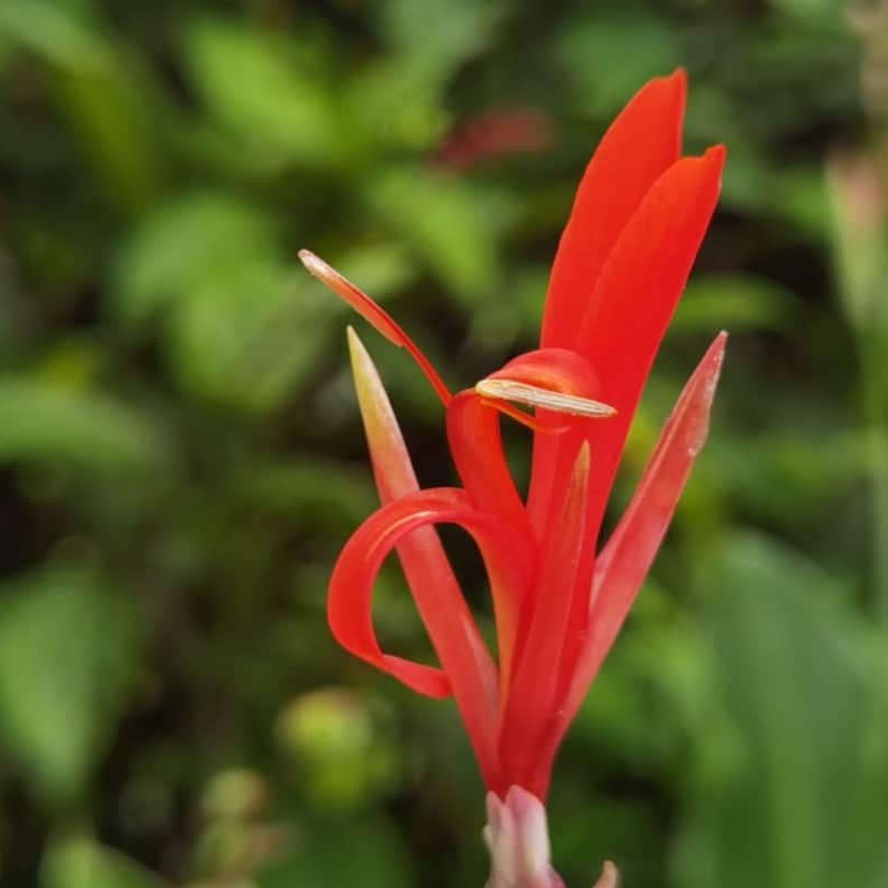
[INFO] depth of the green leaf at (20, 427) (centimeters): 41.2
[INFO] the red canna flower camera range (centimeters): 18.1
[INFO] the upright red petal at (643, 525) depth (centimeters): 18.1
[INFO] camera-nearest of pixel (569, 677) and pixel (470, 96): pixel (569, 677)
[INFO] range to the pointed red petal at (429, 566) (centimeters): 18.2
[INFO] pixel (53, 413) camera depth (centimeters): 42.0
[INFO] measured distance the red canna flower at (566, 468) to pixel (53, 413) (centimeters): 25.6
[INFO] pixel (115, 534) depth value (centimeters): 47.6
